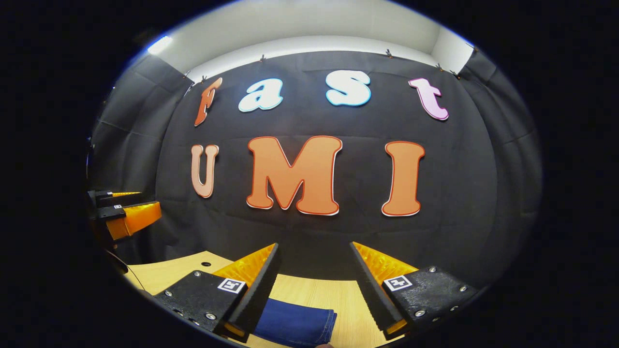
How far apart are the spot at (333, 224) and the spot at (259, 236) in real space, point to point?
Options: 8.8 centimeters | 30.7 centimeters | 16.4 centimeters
30.7 centimeters
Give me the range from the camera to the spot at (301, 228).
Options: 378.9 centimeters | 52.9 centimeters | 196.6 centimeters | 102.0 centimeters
52.9 centimeters
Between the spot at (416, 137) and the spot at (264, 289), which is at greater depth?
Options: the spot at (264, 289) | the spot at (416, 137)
the spot at (416, 137)
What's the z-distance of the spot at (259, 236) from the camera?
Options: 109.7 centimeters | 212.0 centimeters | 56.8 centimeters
56.8 centimeters
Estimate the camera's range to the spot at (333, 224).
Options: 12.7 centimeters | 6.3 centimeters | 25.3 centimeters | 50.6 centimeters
50.6 centimeters
